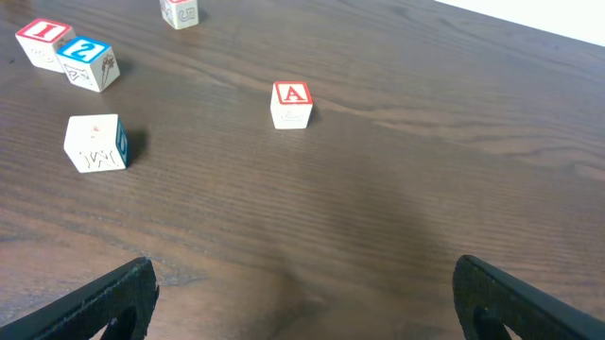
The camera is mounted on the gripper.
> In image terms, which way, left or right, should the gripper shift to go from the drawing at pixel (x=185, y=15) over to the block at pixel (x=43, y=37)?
left
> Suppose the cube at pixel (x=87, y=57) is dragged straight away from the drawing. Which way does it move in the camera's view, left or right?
left
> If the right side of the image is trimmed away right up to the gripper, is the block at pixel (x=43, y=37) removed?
no
